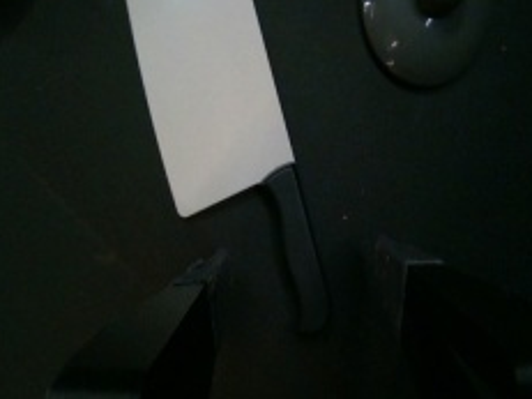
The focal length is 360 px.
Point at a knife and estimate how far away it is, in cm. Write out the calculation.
Pixel: (231, 114)
Opposite edges: (160, 142), (280, 110)
Size in pixels = sqrt((280 - 160)^2 + (142 - 110)^2) = 124 px
True size ≈ 5.3 cm
Depth = focal length * true size / size in pixels = 360 * 5.3 / 124 = 15.4 cm
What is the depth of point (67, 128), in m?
0.157
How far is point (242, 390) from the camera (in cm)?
16.1
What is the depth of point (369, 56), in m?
0.154
